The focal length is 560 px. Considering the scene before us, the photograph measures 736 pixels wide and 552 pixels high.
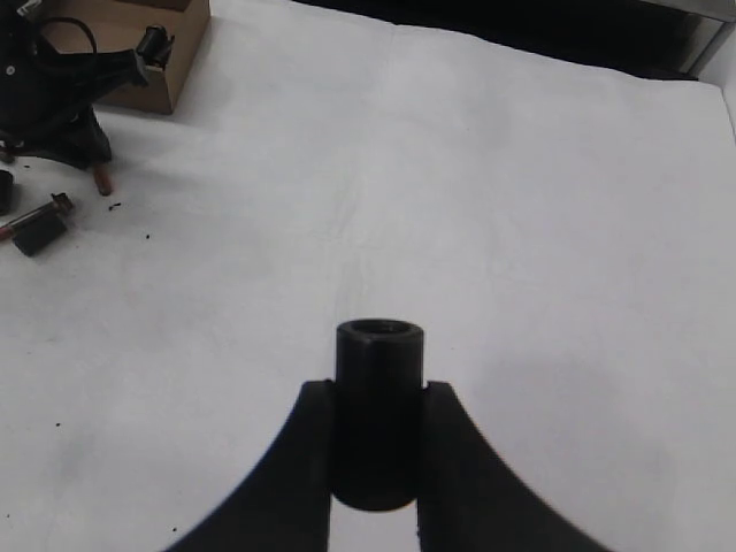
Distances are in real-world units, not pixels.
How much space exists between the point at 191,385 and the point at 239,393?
0.110 ft

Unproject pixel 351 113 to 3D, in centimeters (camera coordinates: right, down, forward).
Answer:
(-2.1, -13.3, 54.4)

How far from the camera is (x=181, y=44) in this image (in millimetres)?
509

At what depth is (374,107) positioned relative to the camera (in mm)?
552

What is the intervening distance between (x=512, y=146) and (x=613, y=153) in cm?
10.6

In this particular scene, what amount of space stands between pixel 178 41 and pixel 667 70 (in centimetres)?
54.0

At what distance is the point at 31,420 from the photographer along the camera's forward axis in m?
0.37

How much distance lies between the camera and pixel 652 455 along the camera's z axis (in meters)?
0.41

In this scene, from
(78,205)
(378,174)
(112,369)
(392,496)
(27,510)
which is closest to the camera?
(392,496)

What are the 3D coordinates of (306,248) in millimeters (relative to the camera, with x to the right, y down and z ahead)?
(-55, -2, 461)

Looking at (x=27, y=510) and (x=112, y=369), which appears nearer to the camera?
(x=27, y=510)

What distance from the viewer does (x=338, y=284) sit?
44.9 cm

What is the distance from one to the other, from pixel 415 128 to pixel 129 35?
0.953ft

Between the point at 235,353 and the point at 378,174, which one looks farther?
the point at 378,174

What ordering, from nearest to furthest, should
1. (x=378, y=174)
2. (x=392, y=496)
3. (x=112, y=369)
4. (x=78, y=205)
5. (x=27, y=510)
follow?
(x=392, y=496) < (x=27, y=510) < (x=112, y=369) < (x=78, y=205) < (x=378, y=174)

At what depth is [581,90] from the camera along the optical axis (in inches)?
23.97

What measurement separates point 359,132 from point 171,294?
22.8 centimetres

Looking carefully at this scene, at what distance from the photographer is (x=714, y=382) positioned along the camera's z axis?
1.476 ft

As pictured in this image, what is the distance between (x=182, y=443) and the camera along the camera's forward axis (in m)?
0.37

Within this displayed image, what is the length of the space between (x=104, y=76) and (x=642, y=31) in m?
0.56

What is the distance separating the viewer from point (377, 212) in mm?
490

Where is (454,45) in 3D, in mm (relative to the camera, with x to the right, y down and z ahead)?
(89, -224, 616)

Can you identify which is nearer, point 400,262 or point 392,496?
point 392,496
